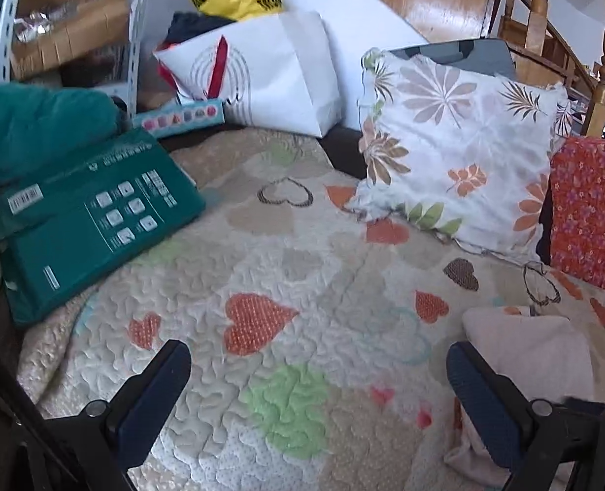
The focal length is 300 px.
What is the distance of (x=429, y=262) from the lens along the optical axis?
49.4cm

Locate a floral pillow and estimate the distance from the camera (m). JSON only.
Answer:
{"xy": [457, 154], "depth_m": 0.527}

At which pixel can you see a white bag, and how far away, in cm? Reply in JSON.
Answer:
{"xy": [264, 72], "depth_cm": 59.9}

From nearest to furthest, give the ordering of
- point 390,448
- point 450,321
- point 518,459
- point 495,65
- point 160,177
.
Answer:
point 518,459
point 390,448
point 450,321
point 160,177
point 495,65

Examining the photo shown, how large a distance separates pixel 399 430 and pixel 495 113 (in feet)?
1.90

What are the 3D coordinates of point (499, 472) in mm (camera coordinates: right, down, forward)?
(190, 223, 185)

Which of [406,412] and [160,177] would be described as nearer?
[406,412]

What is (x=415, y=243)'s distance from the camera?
52.9 cm

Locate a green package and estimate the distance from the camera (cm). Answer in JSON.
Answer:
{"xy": [91, 223], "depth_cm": 33.9}

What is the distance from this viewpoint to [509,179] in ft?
1.58

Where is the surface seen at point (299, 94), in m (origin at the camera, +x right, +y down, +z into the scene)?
(-0.010, -0.356, 0.649)

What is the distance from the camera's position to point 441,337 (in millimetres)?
363

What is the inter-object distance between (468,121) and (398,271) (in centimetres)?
34.3

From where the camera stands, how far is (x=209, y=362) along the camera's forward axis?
0.929ft

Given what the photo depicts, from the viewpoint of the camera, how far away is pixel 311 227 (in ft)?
1.69

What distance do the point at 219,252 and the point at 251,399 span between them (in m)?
0.22

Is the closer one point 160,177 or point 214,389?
point 214,389

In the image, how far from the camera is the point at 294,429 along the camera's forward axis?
0.24 m

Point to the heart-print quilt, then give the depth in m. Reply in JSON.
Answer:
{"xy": [274, 278], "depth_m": 0.406}

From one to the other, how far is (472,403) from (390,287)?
0.37 m

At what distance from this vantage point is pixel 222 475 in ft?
0.64
